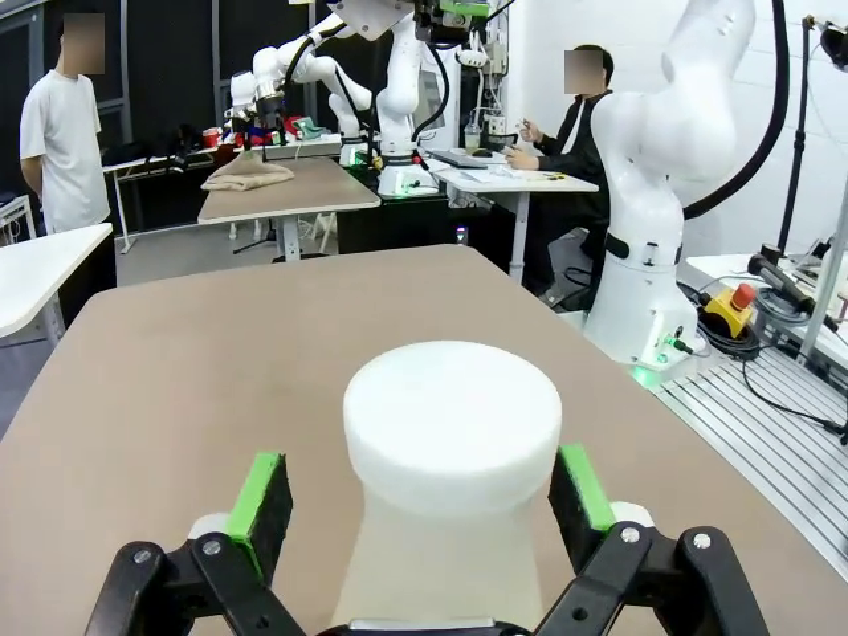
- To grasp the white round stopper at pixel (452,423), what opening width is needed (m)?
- 0.047 metres.
